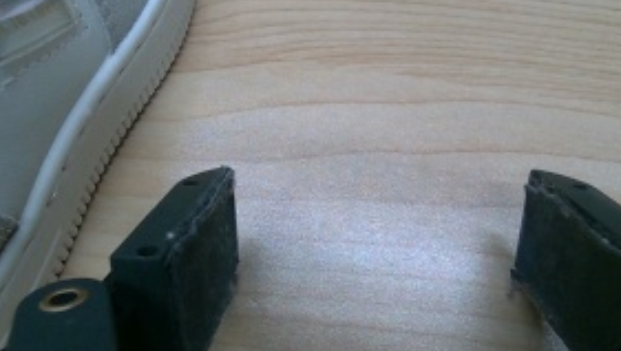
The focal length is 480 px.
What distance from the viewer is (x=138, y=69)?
121mm

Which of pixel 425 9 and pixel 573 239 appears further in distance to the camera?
pixel 425 9

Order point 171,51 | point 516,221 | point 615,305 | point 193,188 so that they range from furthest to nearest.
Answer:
point 171,51, point 516,221, point 193,188, point 615,305

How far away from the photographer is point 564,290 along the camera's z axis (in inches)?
2.87

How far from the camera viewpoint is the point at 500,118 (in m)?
0.12

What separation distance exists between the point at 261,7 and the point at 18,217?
0.09 m

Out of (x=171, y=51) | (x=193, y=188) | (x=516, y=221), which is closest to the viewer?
(x=193, y=188)

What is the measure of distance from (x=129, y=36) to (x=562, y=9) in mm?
124

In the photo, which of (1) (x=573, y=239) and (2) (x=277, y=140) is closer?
(1) (x=573, y=239)

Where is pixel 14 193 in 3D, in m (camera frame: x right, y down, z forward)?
(-0.056, 0.003, 0.093)

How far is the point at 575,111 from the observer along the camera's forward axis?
0.12m

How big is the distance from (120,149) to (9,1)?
0.04m

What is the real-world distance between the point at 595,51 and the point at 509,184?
55 mm

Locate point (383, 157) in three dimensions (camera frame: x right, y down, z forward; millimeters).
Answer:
(18, -4, 119)

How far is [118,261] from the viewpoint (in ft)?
0.21

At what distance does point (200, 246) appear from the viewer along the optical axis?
0.08 meters

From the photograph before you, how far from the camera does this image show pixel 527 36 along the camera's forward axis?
0.454ft

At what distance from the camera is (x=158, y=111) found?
5.09 inches

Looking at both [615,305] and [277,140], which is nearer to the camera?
[615,305]

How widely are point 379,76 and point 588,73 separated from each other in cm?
5.9

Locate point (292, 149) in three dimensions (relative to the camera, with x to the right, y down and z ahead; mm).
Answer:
(-4, -7, 122)

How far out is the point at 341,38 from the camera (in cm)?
14.0

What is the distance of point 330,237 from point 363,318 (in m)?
0.02
